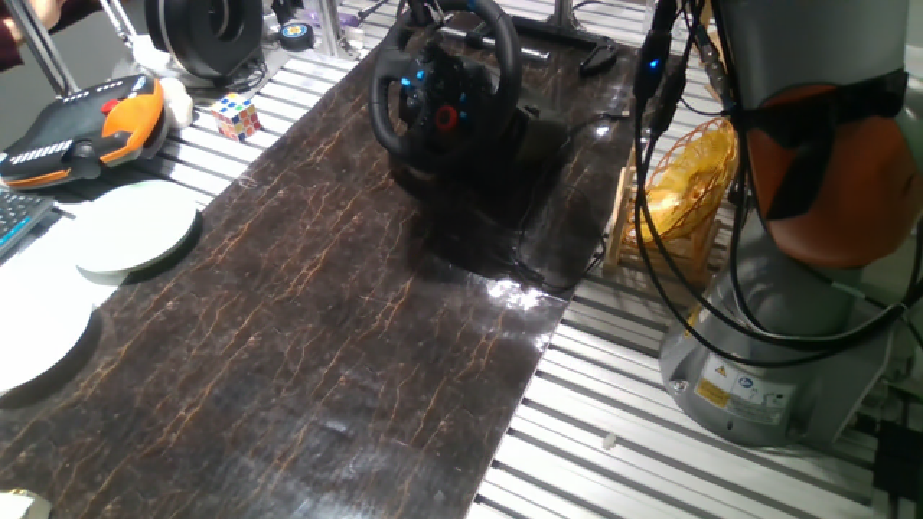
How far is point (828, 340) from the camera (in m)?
0.641
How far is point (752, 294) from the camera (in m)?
0.666
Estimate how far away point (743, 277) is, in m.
0.675
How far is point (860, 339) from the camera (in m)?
0.652
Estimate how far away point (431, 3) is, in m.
0.891
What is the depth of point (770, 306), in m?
0.654
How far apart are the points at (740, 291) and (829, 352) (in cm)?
9.9
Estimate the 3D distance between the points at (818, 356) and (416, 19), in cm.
62.1
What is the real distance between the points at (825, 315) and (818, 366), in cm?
5.5
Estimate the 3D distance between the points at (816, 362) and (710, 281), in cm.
12.9
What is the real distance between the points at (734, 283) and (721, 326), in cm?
4.8
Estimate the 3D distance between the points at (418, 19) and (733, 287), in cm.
50.8
